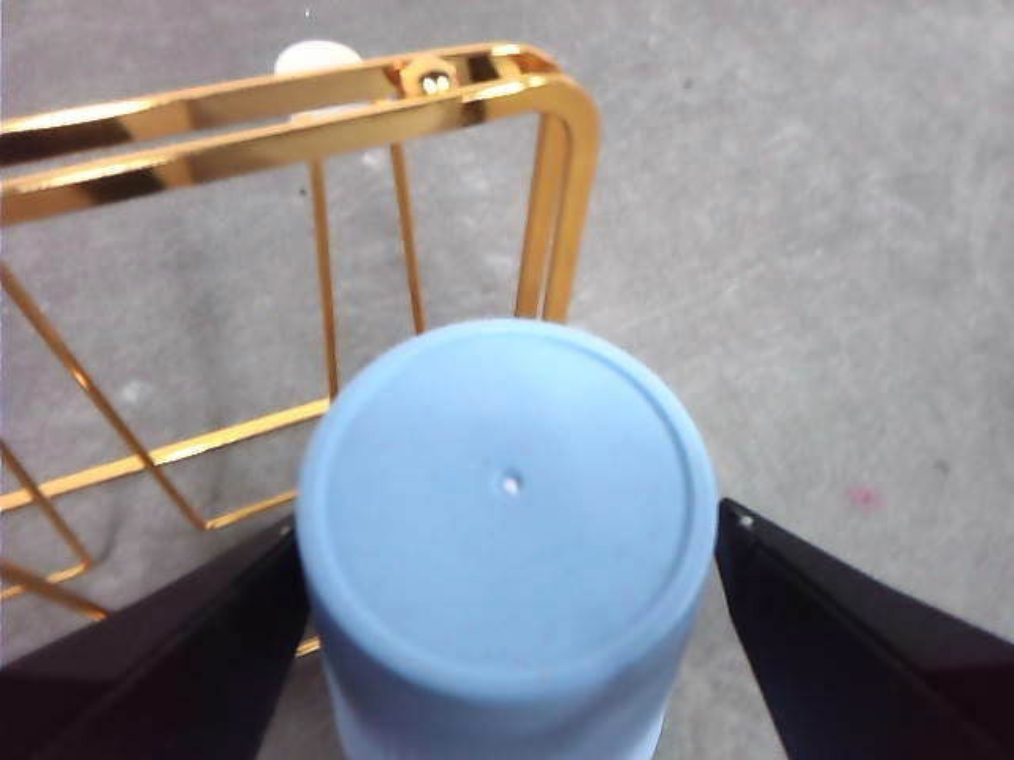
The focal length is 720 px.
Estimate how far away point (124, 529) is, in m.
0.248
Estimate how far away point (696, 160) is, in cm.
38.6
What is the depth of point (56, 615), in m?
0.231
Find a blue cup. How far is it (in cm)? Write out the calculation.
Position in the image: (504, 510)
Edges: (298, 539), (713, 539)
Size in the image = 713 - 298 = 415 px
True size ≈ 5.0 cm
Depth = focal length × true size / size in the image = 720 × 5.0 / 415 = 8.7 cm
